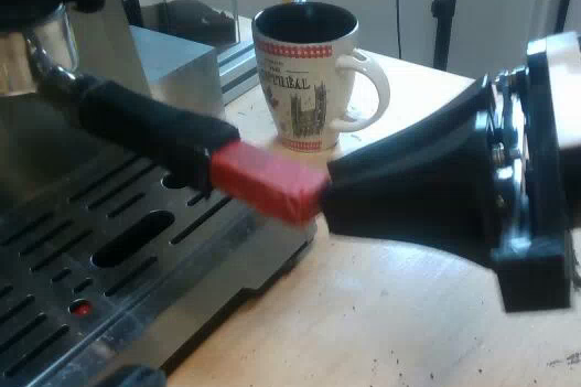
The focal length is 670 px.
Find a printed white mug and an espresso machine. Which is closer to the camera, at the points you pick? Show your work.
Printed white mug: pixel (310, 58), depth ~ 49.1 cm
Espresso machine: pixel (126, 261), depth ~ 36.7 cm
Comparison: 36.7 < 49.1
Answer: espresso machine
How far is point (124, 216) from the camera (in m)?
0.40
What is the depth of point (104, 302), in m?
0.34
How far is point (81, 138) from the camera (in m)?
0.43
